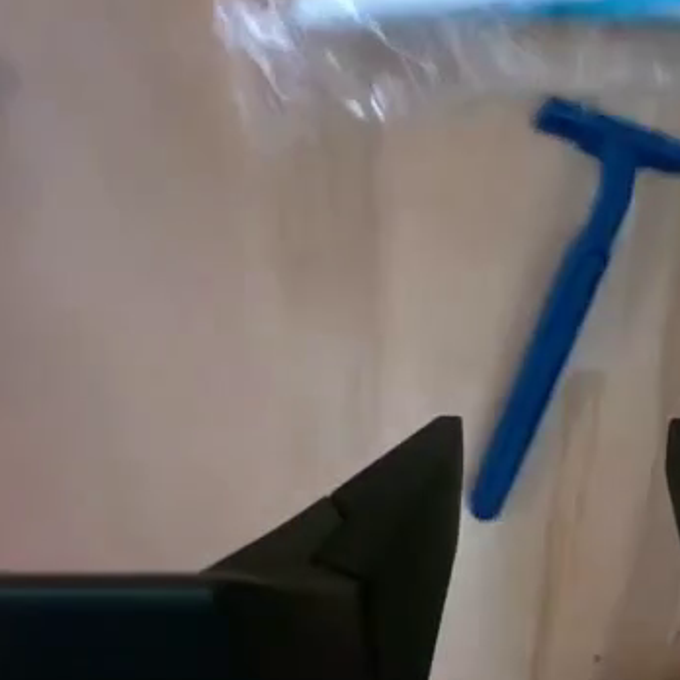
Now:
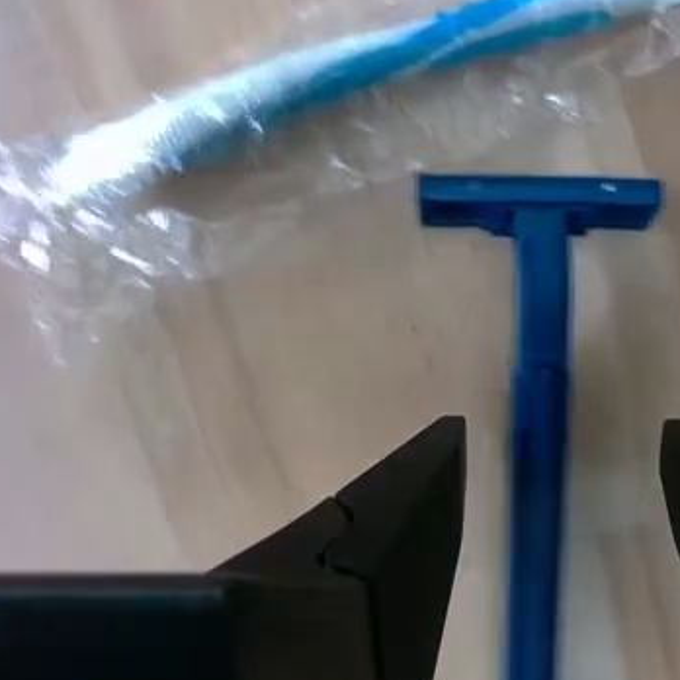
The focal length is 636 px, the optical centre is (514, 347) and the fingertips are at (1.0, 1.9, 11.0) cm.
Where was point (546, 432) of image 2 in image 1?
[579, 298]
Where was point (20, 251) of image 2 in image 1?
[245, 55]
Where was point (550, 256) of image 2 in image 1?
[621, 180]
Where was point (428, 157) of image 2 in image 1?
[557, 83]
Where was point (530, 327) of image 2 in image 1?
[595, 223]
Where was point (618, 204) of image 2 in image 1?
[670, 156]
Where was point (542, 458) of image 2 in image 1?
[570, 314]
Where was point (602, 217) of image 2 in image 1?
[655, 161]
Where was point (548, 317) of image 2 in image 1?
[608, 220]
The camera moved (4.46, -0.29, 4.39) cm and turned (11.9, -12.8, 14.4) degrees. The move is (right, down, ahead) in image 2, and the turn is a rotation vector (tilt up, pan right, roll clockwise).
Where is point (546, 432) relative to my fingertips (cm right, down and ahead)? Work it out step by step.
Match in image 1: (579, 298)
Lens distortion: small
Corrected for the turn = (579, 298) rotated by (-11.9, 12.8, -14.4) degrees = (730, 397)
Disparity in x = 730 - 546 = 184 px
Pixels from centre = 730 - 514 = 216 px
Depth = (focal length * move right - pixels from centre * move ahead) / disparity = (636 * 4.46 - 216 * 4.39) / 184 = (2836.56 - 948.24) / 184 = 1888.32 / 184 = 10.3 cm
Right of the camera = (x - centre x) * depth / focal length = (546 - 514) * 10.3 / 636 = 0.5 cm
Down from the camera = (y - centre y) * depth / focal length = (432 - 347) * 10.3 / 636 = 1.4 cm
Offset = (right, down, depth) - fingertips = (0.5, 1.4, 10.3) - (1.0, 1.9, 11.0) = (-0.5, -0.5, -0.7) cm
Between the fingers? yes
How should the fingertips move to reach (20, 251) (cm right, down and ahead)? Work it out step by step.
Match in image 1: (245, 55)
Lens distortion: small
Corrected for the turn = (245, 55) rotated by (-11.9, 12.8, -14.4) degrees = (370, 265)
Disparity in x = 370 - 20 = 350 px
Pixels from centre = 370 - 514 = -144 px
Depth = (focal length * move right - pixels from centre * move ahead) / disparity = (636 * 4.46 - (-144) * 4.39) / 350 = (2836.56 - (-632.16)) / 350 = 3468.72 / 350 = 9.9 cm
Right of the camera = (x - centre x) * depth / focal length = (20 - 514) * 9.9 / 636 = -7.7 cm
Down from the camera = (y - centre y) * depth / focal length = (251 - 347) * 9.9 / 636 = -1.5 cm
Offset = (right, down, depth) - fingertips = (-7.7, -1.5, 9.9) - (1.0, 1.9, 11.0) = (-8.7, -3.4, -1.1) cm
Between the fingers? no
